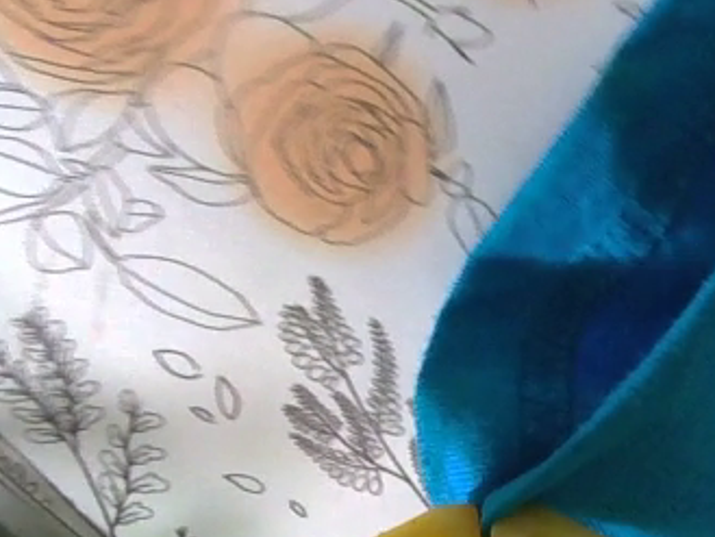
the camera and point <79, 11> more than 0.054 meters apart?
yes
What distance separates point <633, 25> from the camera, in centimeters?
~10.7 centimeters
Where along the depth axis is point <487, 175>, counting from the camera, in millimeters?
~115 millimeters
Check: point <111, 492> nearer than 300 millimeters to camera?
yes
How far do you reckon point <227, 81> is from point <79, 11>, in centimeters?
~2.1 centimeters
